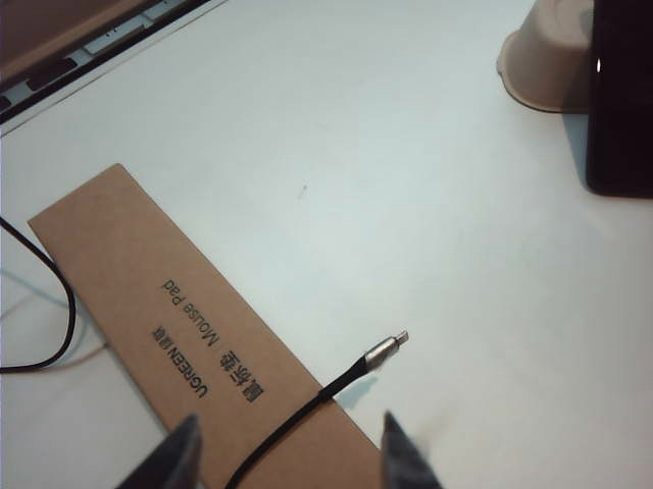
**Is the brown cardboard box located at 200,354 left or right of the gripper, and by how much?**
To be in line with the brown cardboard box located at 200,354, the fingertips should slide 6.0 centimeters left.

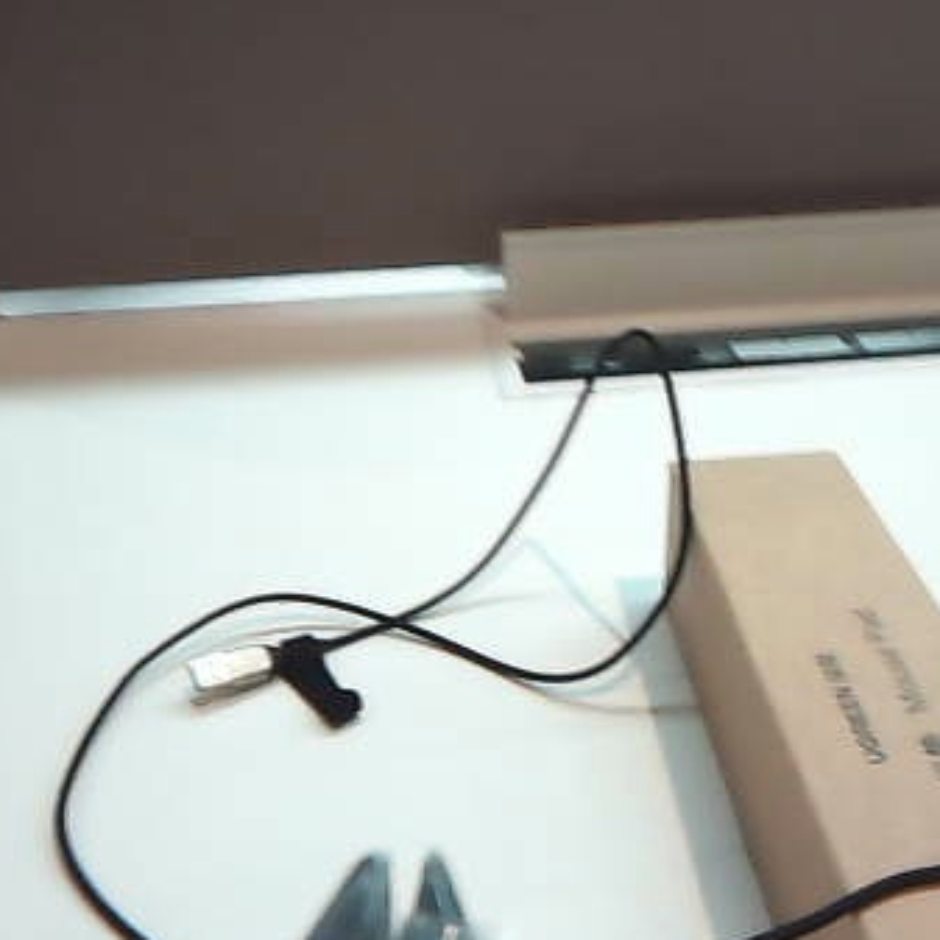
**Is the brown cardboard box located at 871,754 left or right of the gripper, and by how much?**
To be in line with the brown cardboard box located at 871,754, the fingertips should slide 10.0 centimeters right.

